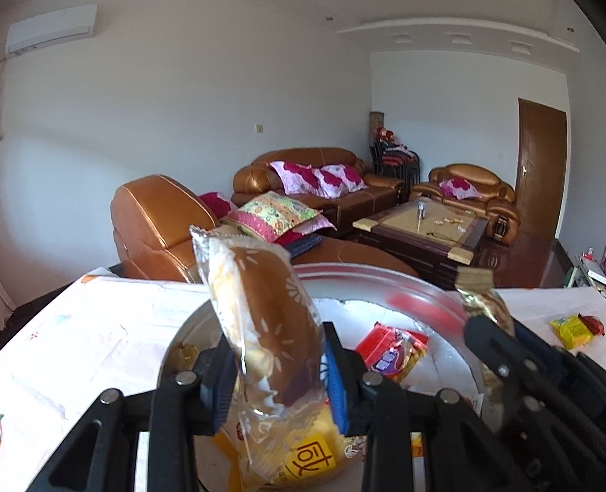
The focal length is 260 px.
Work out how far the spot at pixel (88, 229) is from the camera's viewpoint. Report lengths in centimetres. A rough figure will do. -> Roughly 157 cm from the viewpoint.
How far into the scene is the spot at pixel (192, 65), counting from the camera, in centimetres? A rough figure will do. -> Roughly 183 cm from the viewpoint.
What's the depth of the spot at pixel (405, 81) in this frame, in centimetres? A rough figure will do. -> Roughly 352 cm from the viewpoint.
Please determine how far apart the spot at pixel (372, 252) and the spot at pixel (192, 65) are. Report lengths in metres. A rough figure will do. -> Looks like 2.23 m.
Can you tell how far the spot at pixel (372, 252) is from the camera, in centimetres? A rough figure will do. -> 135 cm or so.
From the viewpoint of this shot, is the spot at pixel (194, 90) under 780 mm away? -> Nope
